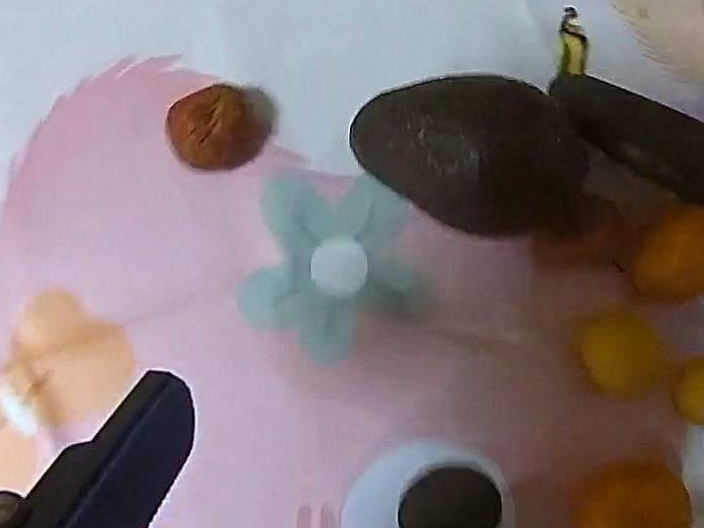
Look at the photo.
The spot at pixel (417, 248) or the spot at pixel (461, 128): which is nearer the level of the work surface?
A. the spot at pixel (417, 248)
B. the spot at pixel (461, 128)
A
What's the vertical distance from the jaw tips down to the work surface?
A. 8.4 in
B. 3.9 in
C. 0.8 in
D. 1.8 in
B
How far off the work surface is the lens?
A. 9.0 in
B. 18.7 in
A
